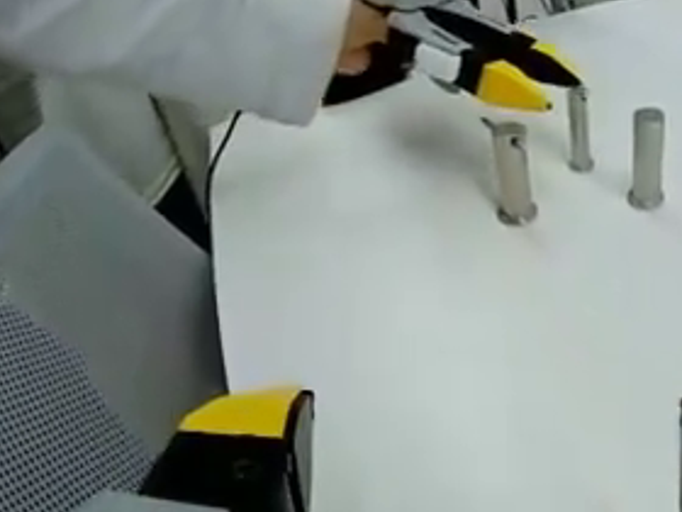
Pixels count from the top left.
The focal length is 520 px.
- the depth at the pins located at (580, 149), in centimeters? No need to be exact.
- I'd say 33 centimeters.
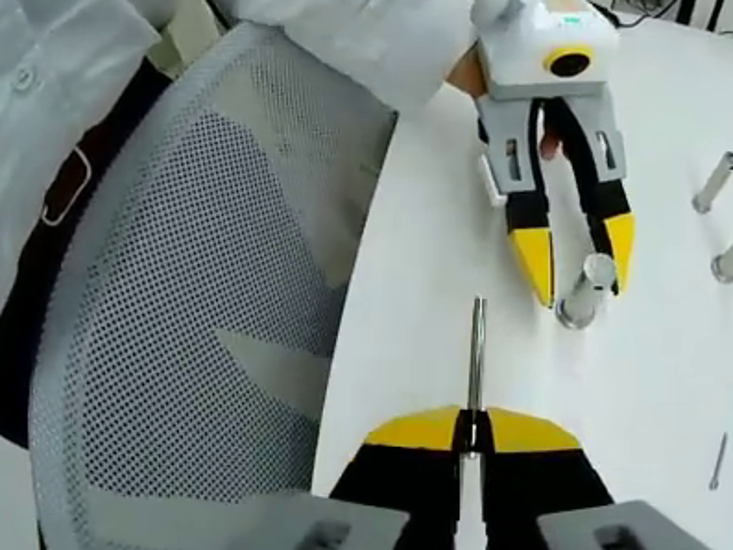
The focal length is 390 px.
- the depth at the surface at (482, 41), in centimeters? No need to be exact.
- I'd say 19 centimeters.
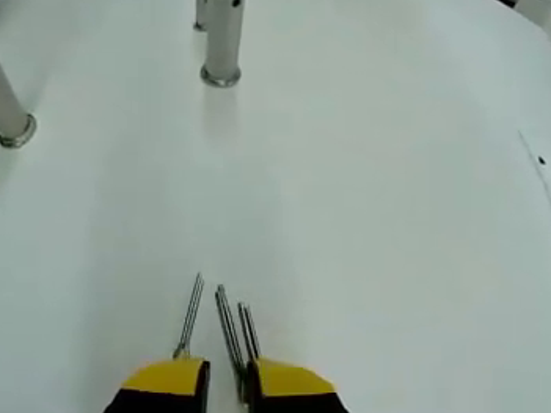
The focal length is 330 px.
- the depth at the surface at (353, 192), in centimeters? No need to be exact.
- I'd say 18 centimeters.
